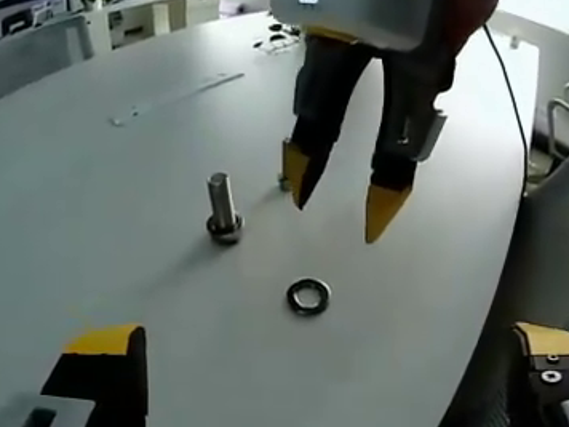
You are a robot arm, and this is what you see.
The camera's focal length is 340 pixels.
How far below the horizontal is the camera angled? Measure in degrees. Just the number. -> 42
